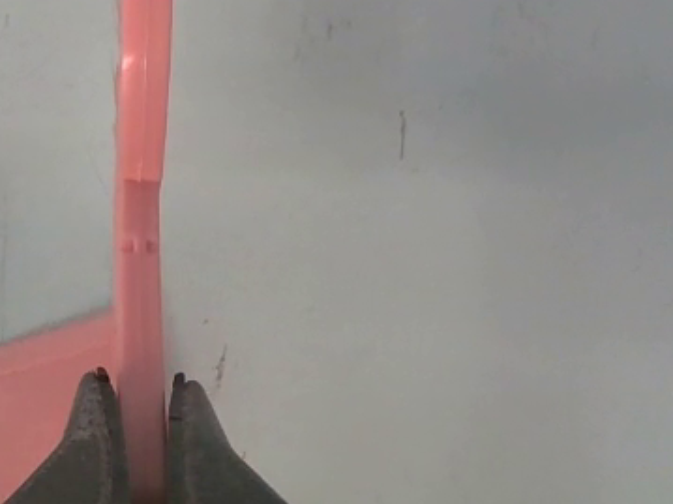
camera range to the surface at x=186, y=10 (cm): 43.9
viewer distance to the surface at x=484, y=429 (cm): 34.6
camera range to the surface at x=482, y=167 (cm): 38.9
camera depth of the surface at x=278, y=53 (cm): 42.3
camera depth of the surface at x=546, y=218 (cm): 37.8
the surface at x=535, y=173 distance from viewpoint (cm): 38.6
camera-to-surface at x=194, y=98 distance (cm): 41.8
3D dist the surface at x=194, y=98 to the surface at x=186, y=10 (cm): 5.6
